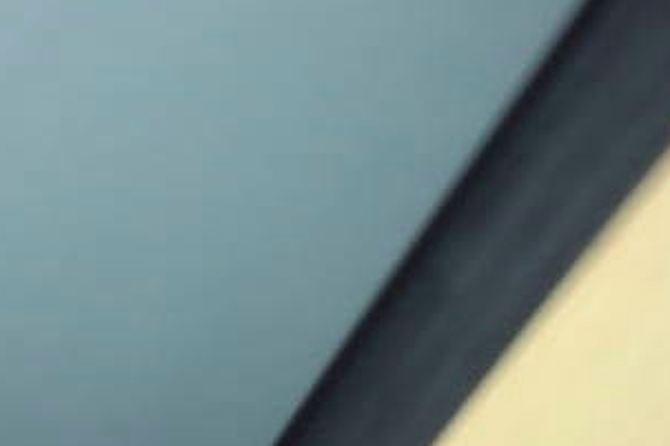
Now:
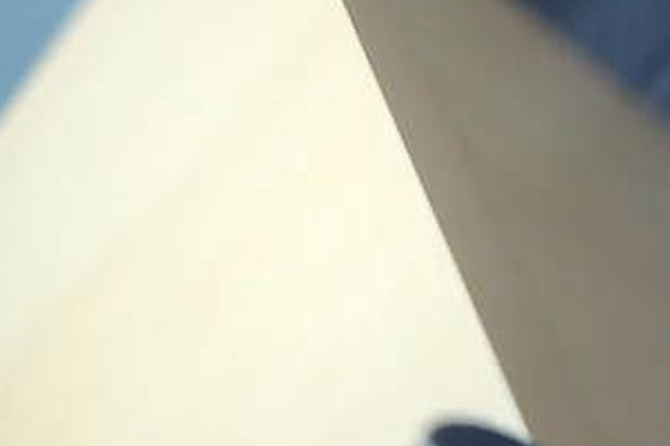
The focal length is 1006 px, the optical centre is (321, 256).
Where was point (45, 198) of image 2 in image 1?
out of view
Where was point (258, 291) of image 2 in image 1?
out of view
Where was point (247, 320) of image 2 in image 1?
out of view
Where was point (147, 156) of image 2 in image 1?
out of view
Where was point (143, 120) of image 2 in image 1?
out of view
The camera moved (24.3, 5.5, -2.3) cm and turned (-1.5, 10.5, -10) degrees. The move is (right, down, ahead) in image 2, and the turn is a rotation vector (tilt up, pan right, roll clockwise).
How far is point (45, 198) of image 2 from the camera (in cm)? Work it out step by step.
Match in image 1: out of view, so can't triangulate
Estimated depth ~ 47.2 cm
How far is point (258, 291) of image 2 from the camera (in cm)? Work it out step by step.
Match in image 1: out of view, so can't triangulate
Estimated depth ~ 31.4 cm
